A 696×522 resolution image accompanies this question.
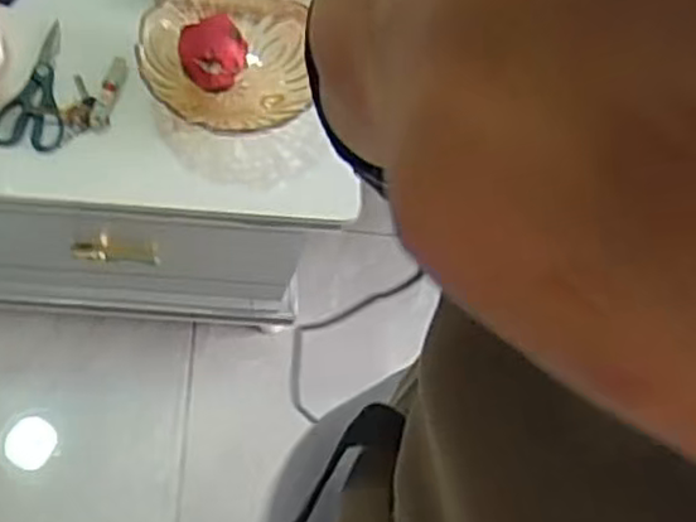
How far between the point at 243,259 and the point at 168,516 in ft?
1.34

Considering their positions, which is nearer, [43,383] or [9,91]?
[9,91]

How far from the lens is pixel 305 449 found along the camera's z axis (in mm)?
760

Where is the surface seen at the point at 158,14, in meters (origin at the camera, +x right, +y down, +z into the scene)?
(-0.230, -0.300, 0.982)

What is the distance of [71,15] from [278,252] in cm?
45.5

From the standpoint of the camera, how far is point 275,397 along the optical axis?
1389 millimetres

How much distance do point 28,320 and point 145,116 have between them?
19.84 inches

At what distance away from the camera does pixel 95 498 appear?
126.8cm

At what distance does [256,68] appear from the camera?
1.04 m

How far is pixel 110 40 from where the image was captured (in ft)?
3.61

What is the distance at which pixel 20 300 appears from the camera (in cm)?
127.3

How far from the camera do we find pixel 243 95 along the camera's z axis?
1.04m

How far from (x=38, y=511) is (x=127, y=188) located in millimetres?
586

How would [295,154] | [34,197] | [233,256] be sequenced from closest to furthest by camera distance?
[34,197]
[295,154]
[233,256]

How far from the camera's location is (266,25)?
1076 mm

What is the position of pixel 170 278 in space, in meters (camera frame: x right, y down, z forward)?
(-0.273, 0.027, 1.268)

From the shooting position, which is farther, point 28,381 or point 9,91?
point 28,381

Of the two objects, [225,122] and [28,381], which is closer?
[225,122]

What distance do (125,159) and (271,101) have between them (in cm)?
19.5

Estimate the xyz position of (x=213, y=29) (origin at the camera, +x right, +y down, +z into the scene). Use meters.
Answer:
(-0.159, -0.274, 0.970)

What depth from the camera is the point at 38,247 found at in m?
1.18

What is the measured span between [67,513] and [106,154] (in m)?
0.60

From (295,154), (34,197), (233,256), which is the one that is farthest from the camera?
(233,256)
